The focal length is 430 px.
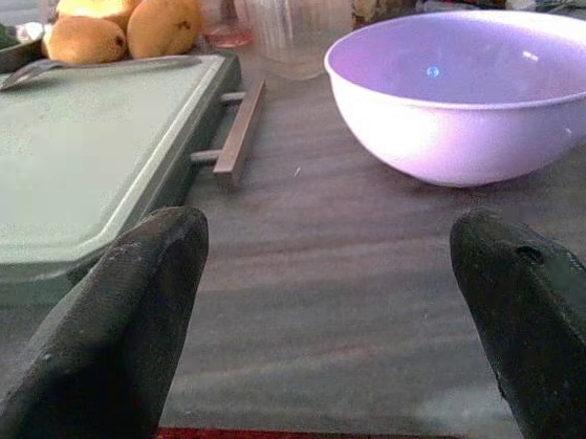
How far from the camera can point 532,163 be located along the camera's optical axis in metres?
0.181

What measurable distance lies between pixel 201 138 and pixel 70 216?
9.6 cm

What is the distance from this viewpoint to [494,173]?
0.606ft

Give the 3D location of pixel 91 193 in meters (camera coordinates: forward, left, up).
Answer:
(0.221, 0.105, 0.014)

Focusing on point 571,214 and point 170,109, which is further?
point 170,109

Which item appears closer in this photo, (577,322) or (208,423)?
(577,322)

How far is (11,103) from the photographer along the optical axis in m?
0.354

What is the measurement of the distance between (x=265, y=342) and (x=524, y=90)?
193 mm

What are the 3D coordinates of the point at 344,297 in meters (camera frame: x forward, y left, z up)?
(0.171, -0.021, -0.031)

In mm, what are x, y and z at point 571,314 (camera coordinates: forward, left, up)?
(59, -40, -14)

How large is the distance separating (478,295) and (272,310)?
100 millimetres

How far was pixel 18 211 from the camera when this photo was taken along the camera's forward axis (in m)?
0.216

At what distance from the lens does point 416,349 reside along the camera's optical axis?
148 mm

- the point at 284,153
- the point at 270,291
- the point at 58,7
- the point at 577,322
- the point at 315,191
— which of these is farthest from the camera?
the point at 58,7

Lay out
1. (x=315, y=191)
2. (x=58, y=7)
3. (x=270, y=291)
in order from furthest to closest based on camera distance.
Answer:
(x=58, y=7) > (x=315, y=191) > (x=270, y=291)

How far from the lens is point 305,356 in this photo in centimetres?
15.3

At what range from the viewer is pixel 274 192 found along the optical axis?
234 mm

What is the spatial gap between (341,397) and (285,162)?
5.88 inches

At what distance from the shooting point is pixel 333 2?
1.131 feet

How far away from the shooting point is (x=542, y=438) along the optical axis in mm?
66

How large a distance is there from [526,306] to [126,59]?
448 millimetres

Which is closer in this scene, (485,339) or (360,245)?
(485,339)
